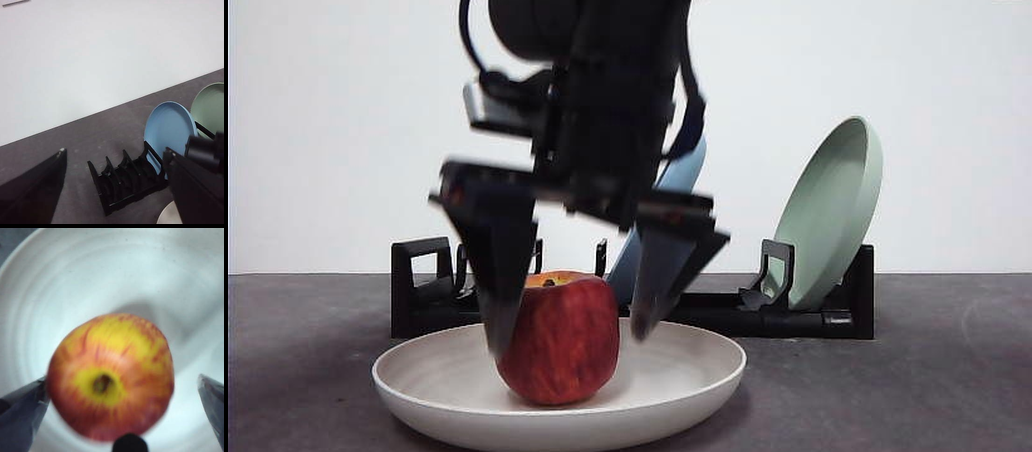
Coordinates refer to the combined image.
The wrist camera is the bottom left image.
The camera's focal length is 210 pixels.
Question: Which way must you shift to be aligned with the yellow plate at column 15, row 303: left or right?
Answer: Left.

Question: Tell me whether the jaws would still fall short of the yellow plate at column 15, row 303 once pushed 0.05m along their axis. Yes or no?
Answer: No.

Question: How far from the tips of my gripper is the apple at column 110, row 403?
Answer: 38mm.

